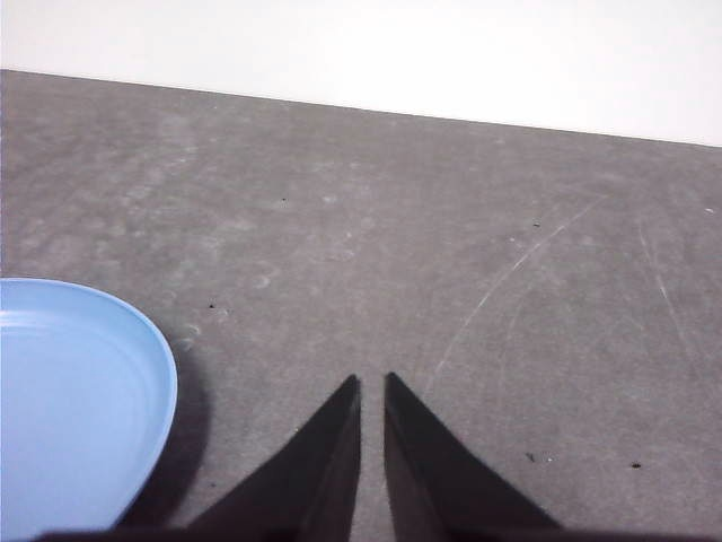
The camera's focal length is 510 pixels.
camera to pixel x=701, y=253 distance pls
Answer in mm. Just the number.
449

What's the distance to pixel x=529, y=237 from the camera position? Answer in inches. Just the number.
17.3

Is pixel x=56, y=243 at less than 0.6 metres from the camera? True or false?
True.

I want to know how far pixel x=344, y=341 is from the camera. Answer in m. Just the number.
0.308

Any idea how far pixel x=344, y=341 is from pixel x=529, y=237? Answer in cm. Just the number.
21.4

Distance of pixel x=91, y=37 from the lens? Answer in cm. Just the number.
65.5

